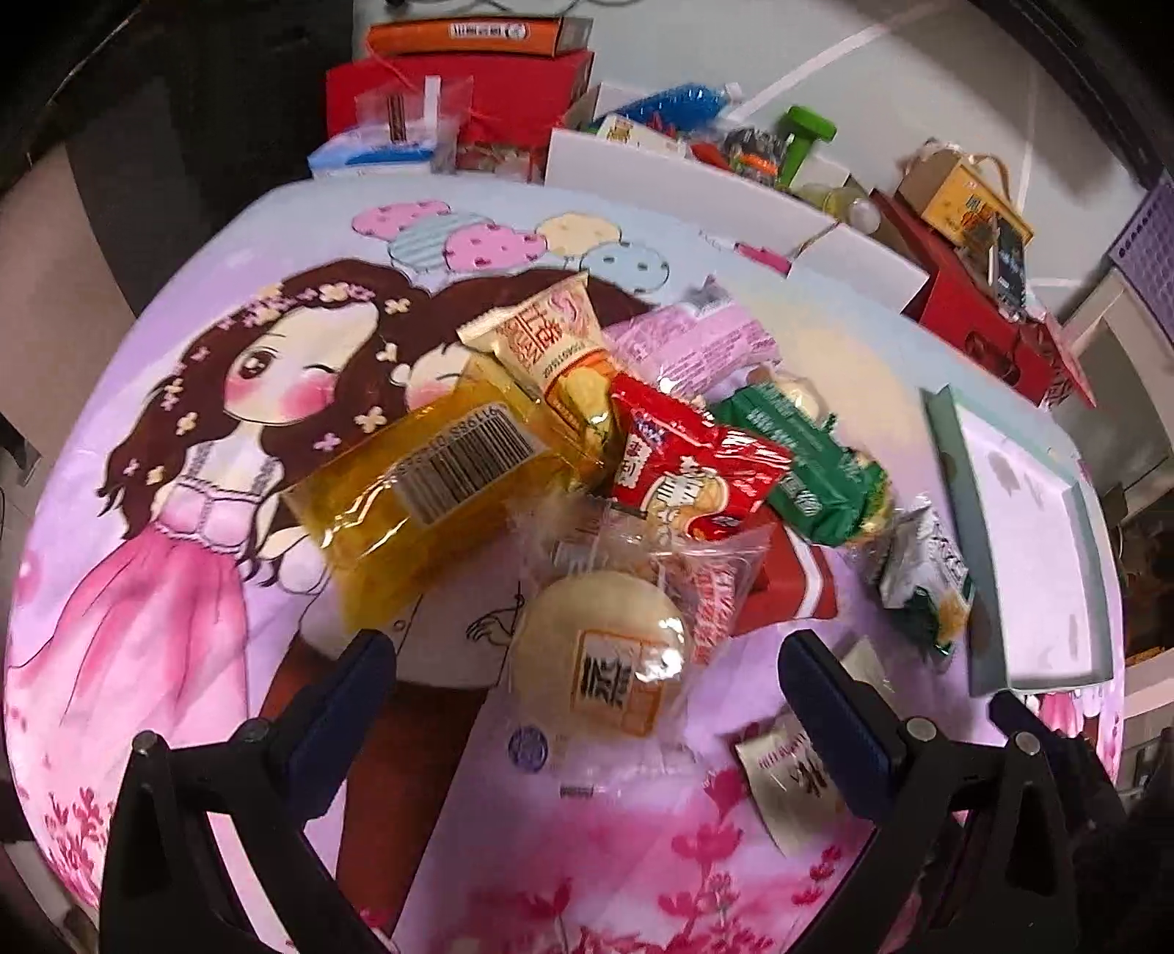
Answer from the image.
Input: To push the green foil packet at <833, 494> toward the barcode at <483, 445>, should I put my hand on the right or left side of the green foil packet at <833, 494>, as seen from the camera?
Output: right
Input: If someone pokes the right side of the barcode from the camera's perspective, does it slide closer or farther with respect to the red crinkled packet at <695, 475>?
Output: farther
